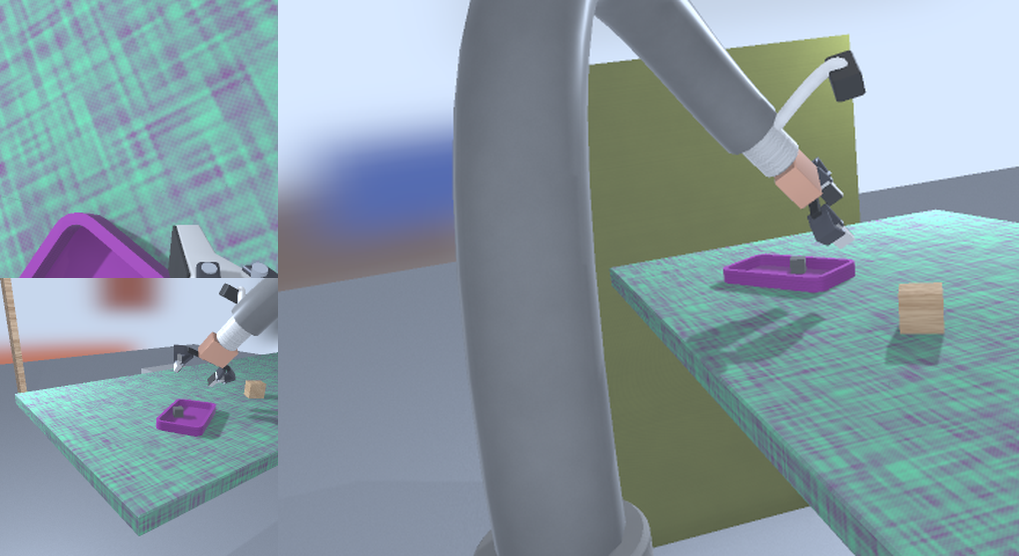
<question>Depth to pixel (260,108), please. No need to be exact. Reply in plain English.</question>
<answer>Roughly 0.22 m.</answer>
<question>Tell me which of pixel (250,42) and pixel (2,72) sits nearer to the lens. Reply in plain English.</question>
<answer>The nearer one is pixel (250,42).</answer>
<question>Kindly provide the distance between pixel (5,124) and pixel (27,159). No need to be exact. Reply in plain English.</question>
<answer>About 0.03 m apart.</answer>
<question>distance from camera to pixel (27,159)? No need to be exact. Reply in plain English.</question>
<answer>About 0.25 m.</answer>
